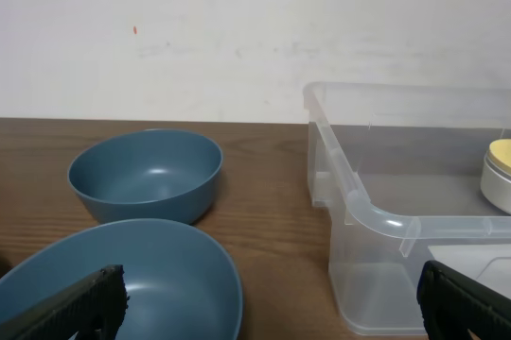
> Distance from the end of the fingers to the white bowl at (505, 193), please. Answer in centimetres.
around 38.8 centimetres
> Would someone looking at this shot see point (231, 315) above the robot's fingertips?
no
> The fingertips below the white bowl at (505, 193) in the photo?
yes
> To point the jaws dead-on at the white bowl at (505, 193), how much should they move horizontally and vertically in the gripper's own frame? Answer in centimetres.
right by 28.4 centimetres, down by 11.0 centimetres
